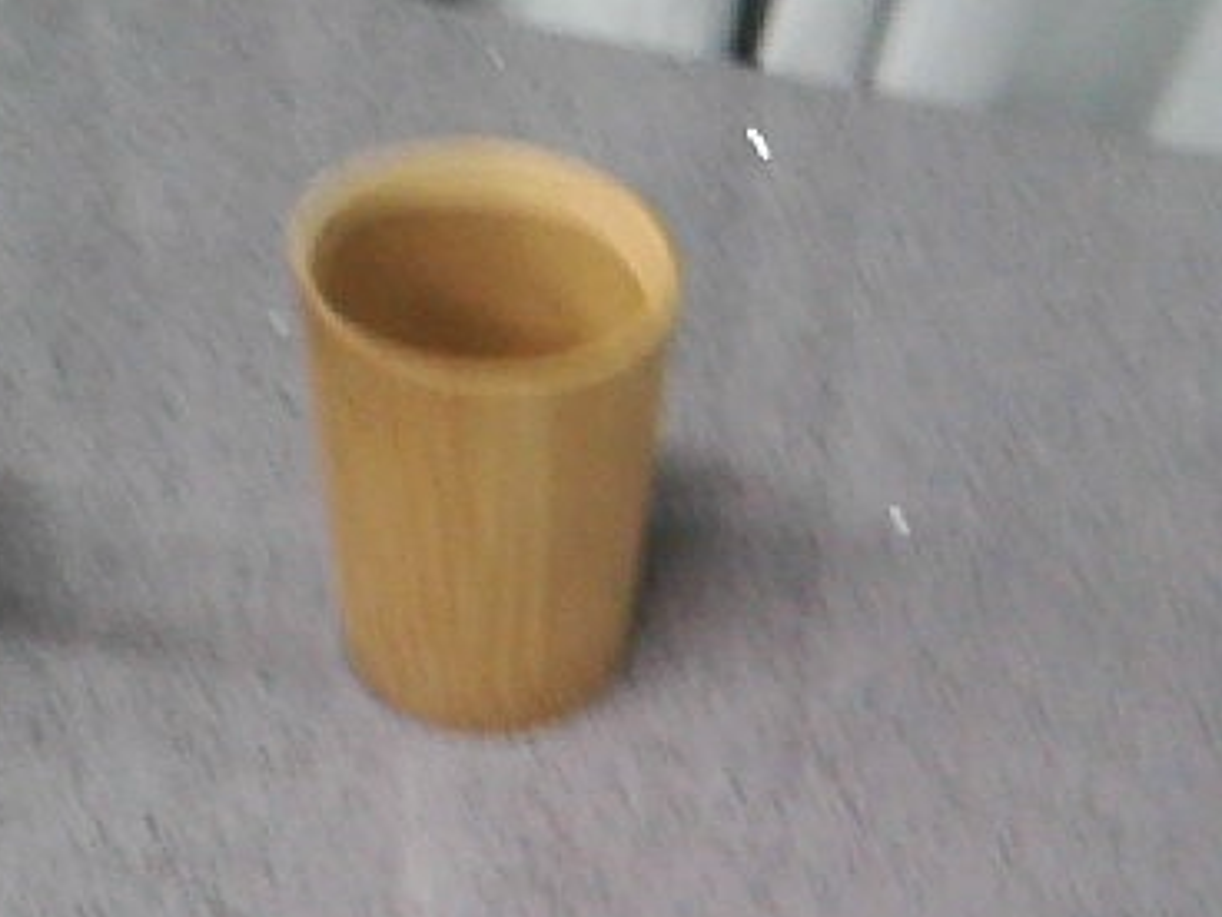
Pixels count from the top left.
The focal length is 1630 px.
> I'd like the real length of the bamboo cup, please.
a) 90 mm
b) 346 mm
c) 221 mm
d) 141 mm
d
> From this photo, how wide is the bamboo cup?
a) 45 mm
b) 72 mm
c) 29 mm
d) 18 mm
b
